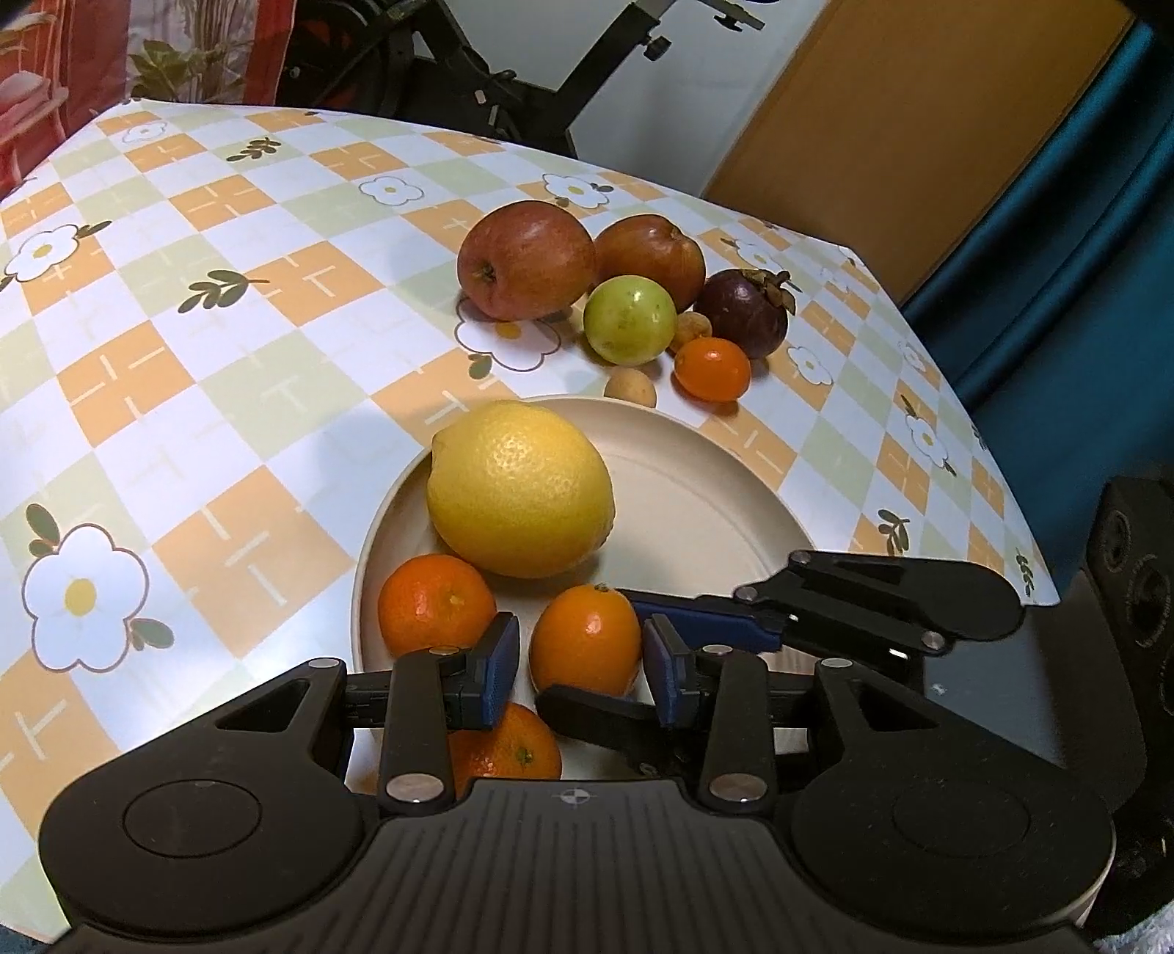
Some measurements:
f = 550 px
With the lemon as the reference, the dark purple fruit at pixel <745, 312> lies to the right in the picture.
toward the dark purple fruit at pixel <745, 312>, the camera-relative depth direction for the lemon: farther
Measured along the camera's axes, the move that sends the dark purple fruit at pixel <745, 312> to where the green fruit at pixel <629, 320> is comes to 3 in left, 1 in down and 1 in back.
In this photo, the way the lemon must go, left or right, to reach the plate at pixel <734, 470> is right.
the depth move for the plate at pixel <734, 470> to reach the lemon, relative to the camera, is closer
